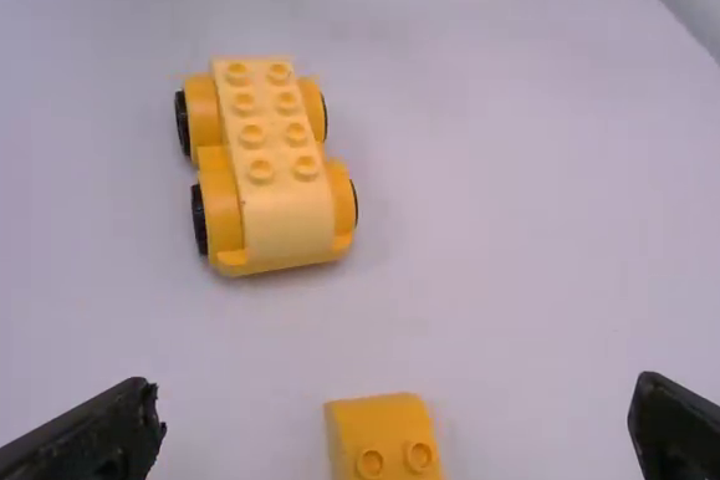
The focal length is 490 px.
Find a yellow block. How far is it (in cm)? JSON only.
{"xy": [382, 443], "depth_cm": 15.2}
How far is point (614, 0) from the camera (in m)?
0.425
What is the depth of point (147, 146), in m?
0.210
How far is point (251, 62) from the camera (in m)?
0.199
